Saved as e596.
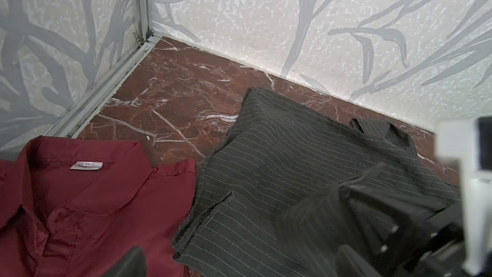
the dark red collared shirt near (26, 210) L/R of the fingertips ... left
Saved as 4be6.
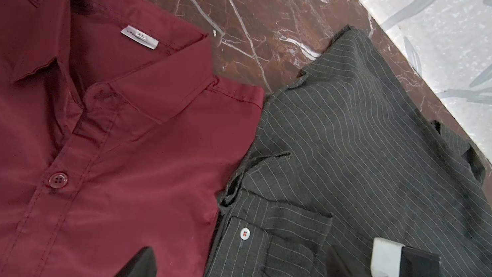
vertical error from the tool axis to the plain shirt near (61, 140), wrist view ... up: 0.1 cm
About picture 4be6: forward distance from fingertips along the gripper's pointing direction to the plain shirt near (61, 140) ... 9.9 cm
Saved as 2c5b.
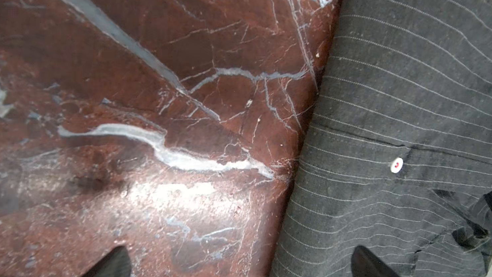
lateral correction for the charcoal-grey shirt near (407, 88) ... right
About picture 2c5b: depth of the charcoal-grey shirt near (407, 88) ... 14.7 cm
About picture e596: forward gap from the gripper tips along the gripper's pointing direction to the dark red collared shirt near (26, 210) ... 11.3 cm
